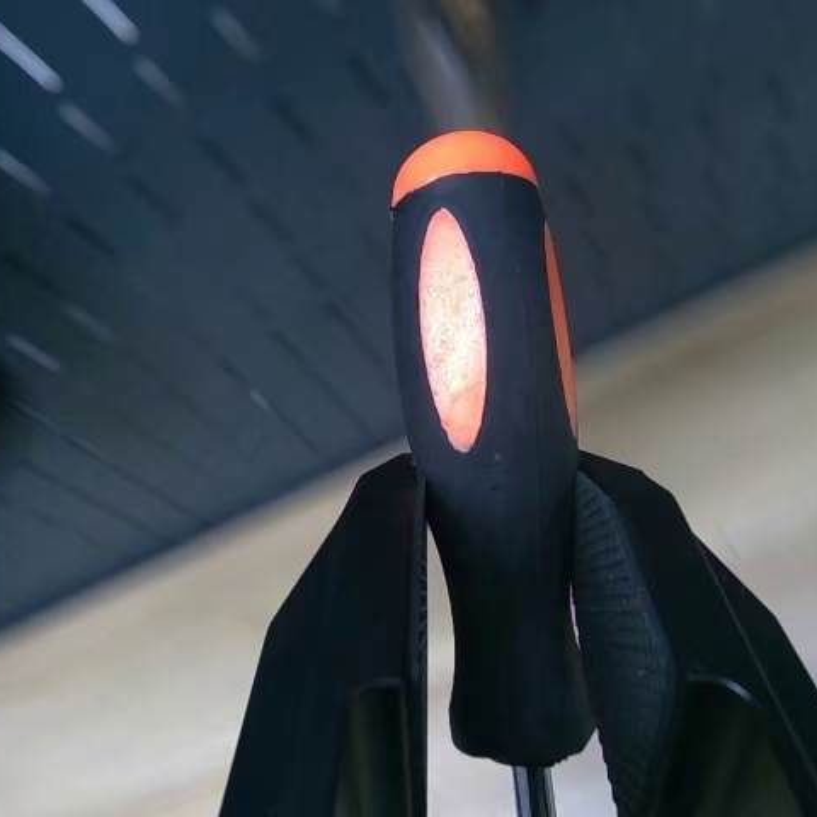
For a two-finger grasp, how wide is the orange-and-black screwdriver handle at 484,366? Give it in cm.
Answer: 2.2 centimeters
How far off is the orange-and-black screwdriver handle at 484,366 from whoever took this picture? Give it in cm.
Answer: 8.6 centimeters
